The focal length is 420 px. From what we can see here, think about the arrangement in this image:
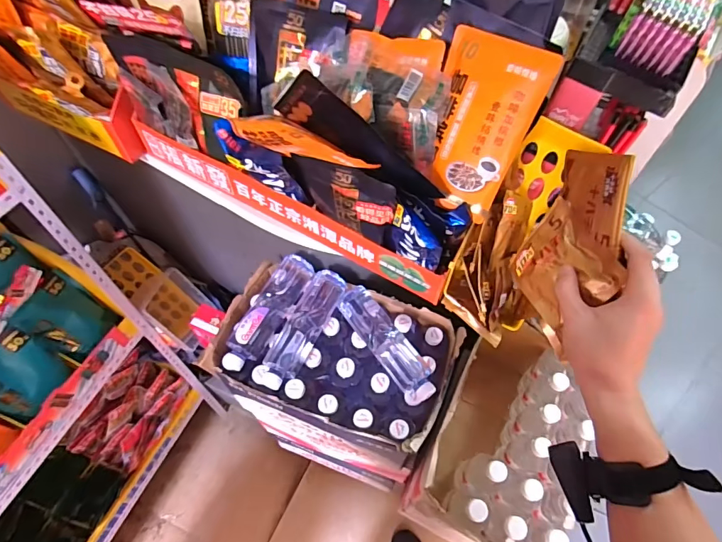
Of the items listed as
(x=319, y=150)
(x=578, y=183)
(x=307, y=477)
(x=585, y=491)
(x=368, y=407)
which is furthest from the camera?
(x=307, y=477)

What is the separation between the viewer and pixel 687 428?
1577 mm

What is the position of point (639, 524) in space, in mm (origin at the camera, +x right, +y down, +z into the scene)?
(238, 217, 334)

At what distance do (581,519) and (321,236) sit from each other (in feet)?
1.795

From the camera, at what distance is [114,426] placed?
114.0cm

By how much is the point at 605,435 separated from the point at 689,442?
5.664 feet

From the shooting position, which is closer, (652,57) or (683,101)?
(652,57)

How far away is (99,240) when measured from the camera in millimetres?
1251

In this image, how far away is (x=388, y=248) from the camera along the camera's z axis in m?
0.657

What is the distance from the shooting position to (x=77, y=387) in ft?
3.024

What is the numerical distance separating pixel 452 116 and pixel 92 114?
624mm

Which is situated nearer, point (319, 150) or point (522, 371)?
point (319, 150)

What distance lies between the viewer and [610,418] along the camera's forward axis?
36.4cm

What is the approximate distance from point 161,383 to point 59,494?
13.32 inches

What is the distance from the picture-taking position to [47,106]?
2.832 feet

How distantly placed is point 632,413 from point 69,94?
916mm

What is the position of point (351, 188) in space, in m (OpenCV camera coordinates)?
(-0.011, -0.111, 0.585)

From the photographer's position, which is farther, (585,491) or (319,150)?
(319,150)

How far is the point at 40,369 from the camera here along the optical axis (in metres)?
0.903

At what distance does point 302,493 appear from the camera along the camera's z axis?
4.440 feet

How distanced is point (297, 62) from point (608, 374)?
572mm

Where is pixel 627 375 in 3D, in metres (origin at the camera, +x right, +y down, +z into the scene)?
(0.244, 0.096, 0.364)

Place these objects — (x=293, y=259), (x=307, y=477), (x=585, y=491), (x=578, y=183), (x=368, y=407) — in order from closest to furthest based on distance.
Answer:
(x=585, y=491) → (x=578, y=183) → (x=368, y=407) → (x=293, y=259) → (x=307, y=477)
